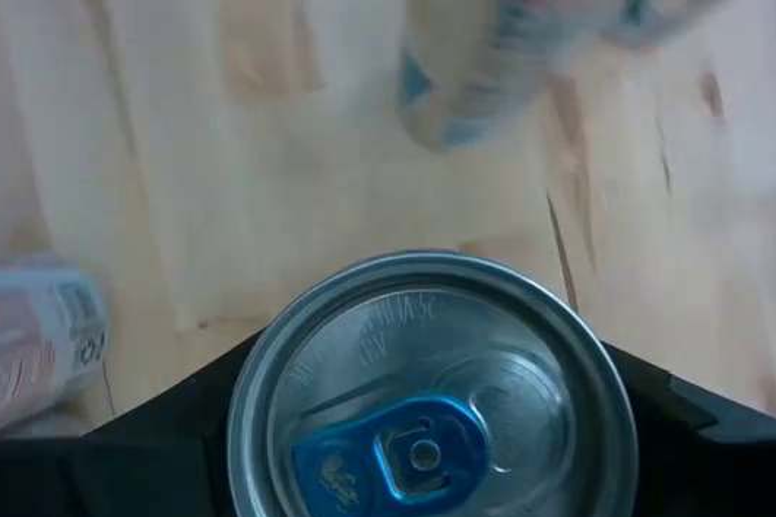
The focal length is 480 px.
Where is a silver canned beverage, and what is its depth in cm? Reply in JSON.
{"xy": [430, 406], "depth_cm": 6.9}
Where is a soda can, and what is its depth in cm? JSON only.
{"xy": [10, 313], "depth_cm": 14.8}
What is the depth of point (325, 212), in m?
0.209
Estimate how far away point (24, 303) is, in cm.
15.5
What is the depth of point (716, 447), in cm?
5.4
